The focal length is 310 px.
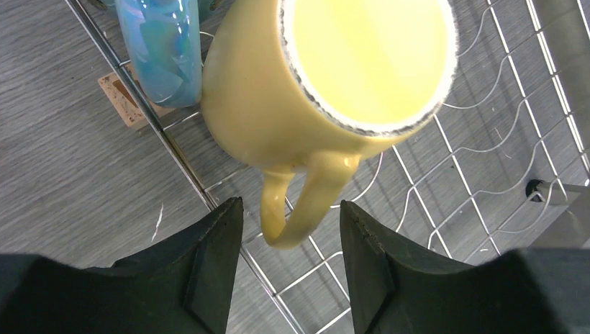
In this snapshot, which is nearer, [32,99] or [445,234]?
[32,99]

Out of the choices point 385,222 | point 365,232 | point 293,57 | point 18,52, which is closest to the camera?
point 293,57

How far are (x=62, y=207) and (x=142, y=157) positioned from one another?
0.06m

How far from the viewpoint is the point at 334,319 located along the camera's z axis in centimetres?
25.6

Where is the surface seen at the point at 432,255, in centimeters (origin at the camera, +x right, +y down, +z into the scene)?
(3.6, 2.4, 8.2)

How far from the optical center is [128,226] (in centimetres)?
20.4

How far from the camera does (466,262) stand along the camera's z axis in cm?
29.7

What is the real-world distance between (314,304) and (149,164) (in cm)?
16.5

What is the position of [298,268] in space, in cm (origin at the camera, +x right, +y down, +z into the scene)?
(0.3, 7.9, 24.3)

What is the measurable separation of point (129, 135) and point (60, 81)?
0.161ft

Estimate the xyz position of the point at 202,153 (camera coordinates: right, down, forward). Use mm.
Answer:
(-64, -9, 215)

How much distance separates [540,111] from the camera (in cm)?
31.6

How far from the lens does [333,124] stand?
79 mm

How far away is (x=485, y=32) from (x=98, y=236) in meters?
0.36

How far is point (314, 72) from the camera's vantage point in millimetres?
75

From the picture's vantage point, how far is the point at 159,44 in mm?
79

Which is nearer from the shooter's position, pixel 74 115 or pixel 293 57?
pixel 293 57

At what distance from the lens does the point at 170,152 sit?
0.685 feet

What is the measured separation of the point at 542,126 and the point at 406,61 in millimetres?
328

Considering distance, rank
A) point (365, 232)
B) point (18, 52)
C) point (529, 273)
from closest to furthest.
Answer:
point (529, 273) < point (365, 232) < point (18, 52)

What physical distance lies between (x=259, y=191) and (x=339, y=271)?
0.10m

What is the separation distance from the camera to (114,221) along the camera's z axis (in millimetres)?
201
